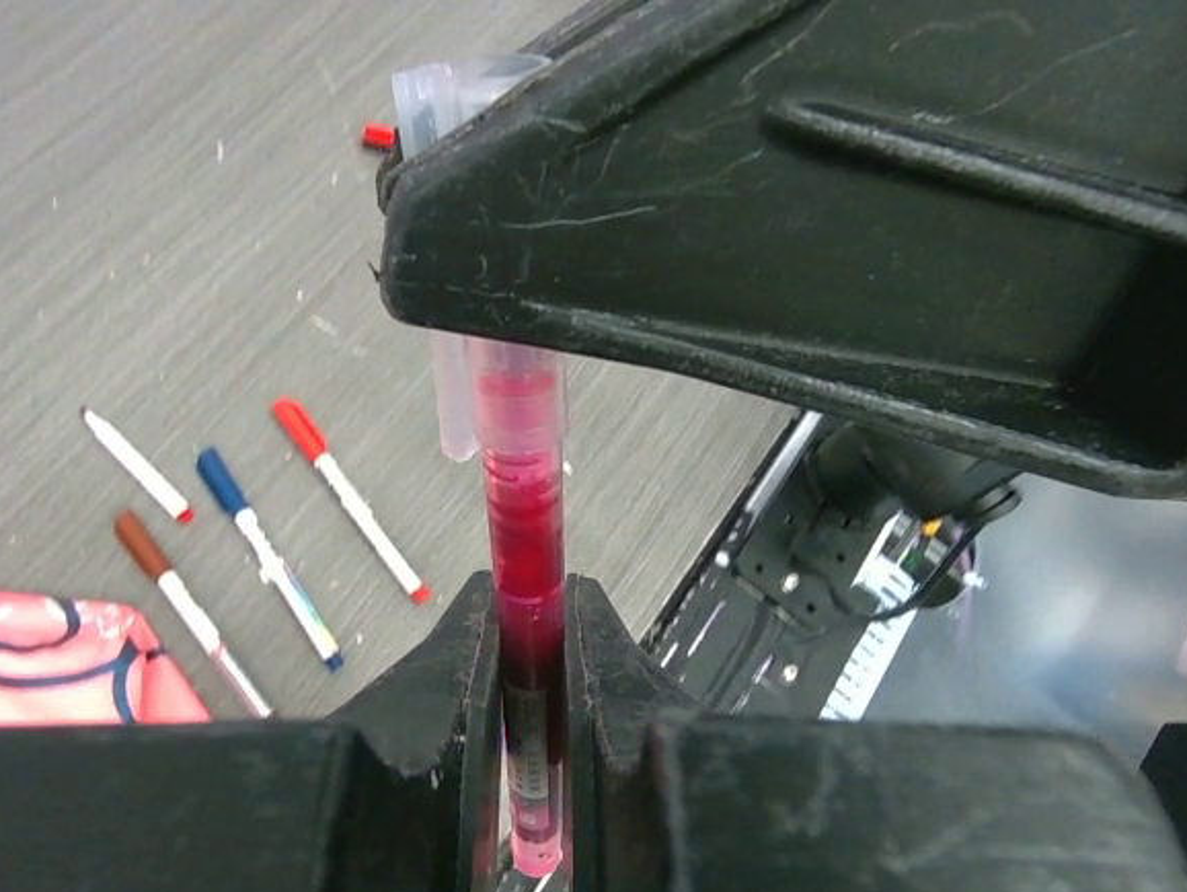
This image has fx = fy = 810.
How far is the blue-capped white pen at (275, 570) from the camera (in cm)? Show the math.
True size ≈ 14.0 cm
Edges: (202, 454), (336, 668)
Size in the image = √((336 − 202)² + (668 − 454)²) = 252 px
Distance = focal length × true size / size in the image = 810 × 14.0 / 252 = 45.0 cm
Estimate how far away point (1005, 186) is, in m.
0.068
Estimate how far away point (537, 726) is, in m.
0.124
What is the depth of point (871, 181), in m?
0.067
